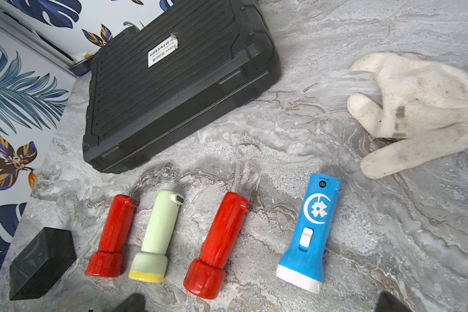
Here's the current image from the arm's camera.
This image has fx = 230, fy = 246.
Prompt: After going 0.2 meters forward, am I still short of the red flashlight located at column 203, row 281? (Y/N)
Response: N

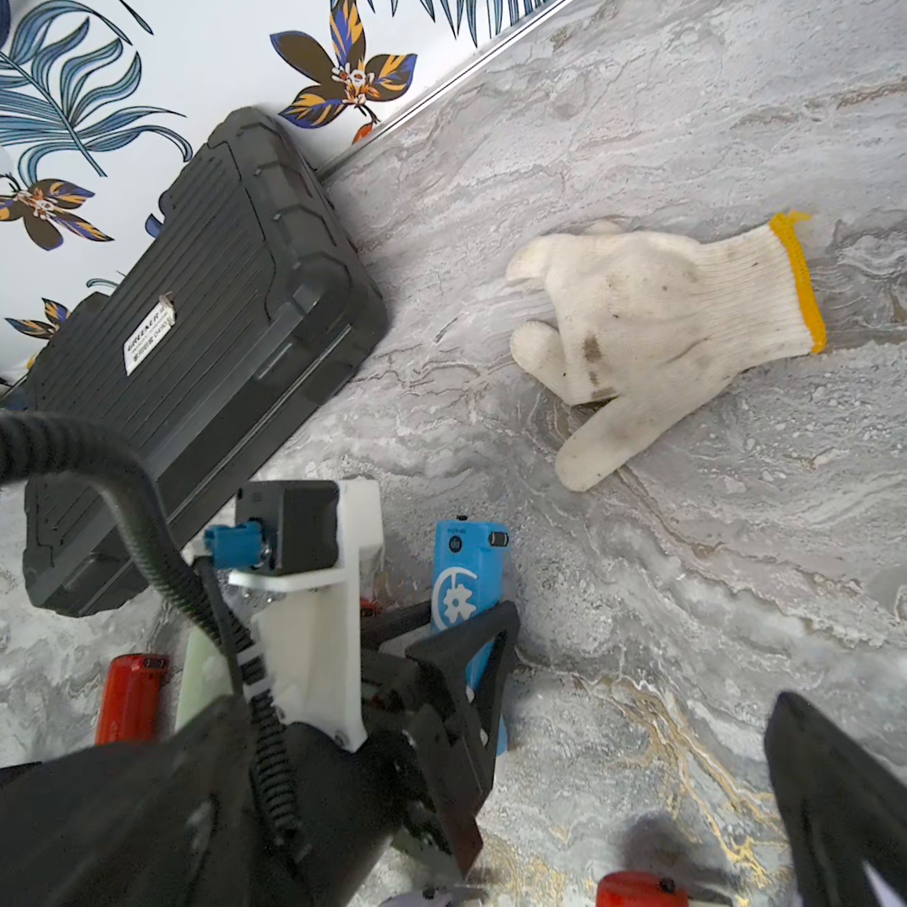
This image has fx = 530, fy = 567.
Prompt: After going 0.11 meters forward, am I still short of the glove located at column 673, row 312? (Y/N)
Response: Y

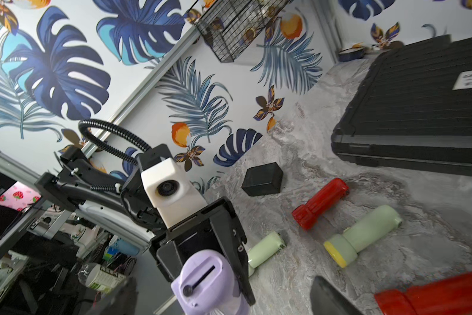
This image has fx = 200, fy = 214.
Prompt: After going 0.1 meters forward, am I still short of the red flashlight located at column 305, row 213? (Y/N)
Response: Y

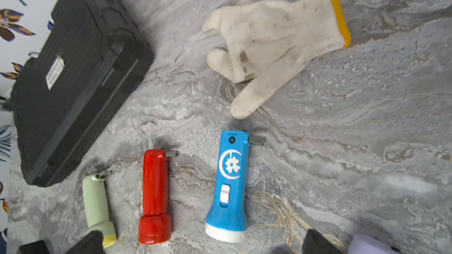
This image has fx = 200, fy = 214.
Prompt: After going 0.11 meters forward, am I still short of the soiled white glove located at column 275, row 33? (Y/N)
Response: Y

